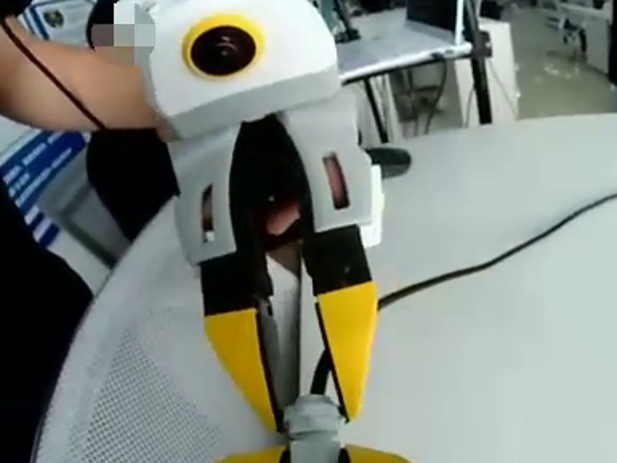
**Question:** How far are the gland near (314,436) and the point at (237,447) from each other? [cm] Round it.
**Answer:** Roughly 18 cm.

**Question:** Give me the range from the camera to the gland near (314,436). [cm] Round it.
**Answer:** Depth: 10 cm.

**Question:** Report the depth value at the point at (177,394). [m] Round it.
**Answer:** Around 0.23 m.

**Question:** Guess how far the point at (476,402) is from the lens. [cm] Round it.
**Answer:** Somewhere near 21 cm.

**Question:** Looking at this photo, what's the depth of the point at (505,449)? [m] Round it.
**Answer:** Roughly 0.18 m from the viewpoint.

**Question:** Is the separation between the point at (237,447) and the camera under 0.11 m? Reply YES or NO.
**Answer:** NO

